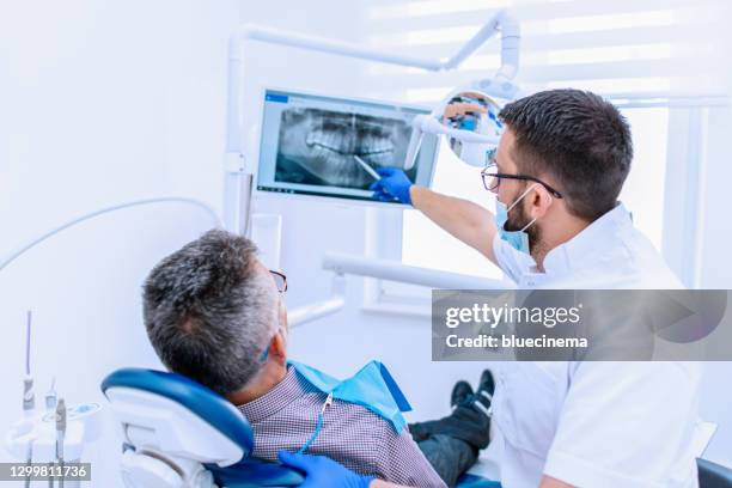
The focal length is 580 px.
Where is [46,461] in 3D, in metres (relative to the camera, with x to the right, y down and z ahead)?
(-0.58, 0.39, 1.05)

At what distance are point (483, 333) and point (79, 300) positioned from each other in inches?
46.5

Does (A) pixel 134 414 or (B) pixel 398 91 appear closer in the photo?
(A) pixel 134 414

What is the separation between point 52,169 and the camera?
153cm

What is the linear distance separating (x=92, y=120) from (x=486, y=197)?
1.38 meters

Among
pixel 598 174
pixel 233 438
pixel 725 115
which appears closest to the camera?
pixel 233 438

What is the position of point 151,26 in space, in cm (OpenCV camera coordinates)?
(-68, -68, 182)

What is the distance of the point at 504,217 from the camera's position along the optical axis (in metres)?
1.19

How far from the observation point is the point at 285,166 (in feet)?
5.74

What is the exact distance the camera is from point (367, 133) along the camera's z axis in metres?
1.78

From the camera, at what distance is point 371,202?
1.77m

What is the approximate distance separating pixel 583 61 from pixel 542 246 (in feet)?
3.81

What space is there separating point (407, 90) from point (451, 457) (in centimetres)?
137

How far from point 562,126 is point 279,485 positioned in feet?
2.46

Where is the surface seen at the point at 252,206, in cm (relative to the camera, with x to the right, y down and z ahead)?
(-34, -11, 172)

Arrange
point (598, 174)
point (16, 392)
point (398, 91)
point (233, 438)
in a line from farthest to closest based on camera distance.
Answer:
point (398, 91) > point (16, 392) > point (598, 174) > point (233, 438)

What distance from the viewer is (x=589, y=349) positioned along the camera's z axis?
96 cm

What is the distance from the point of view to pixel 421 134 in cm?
168

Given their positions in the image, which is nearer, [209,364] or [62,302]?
[209,364]

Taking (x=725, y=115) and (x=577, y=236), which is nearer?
(x=577, y=236)

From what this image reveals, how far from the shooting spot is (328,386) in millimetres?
1062

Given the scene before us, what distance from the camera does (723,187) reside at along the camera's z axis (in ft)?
6.26

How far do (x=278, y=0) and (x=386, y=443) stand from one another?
191 cm
